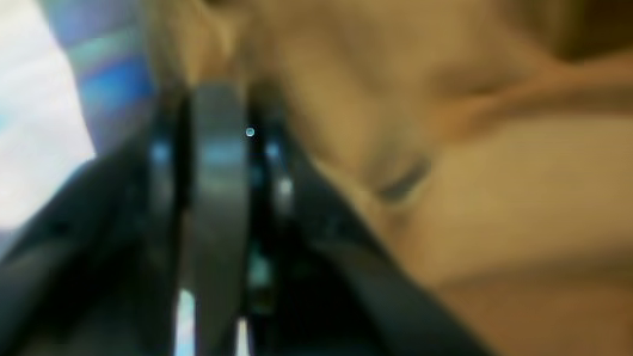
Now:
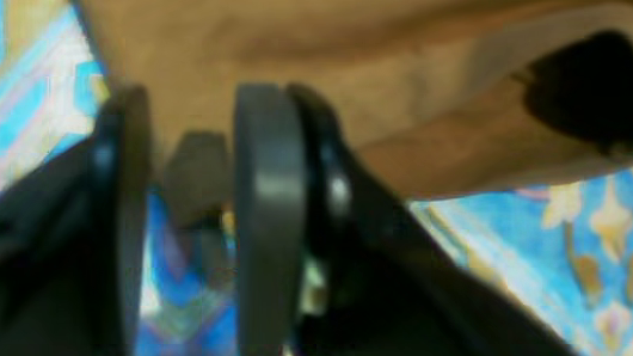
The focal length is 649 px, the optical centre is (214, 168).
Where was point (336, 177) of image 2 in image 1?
on the gripper
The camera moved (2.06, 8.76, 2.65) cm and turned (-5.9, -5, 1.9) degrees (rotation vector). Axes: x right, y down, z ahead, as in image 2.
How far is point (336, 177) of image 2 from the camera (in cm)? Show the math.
Same point in image 1: it moves with the camera, so can't triangulate
Depth by eye ≈ 9.1 cm
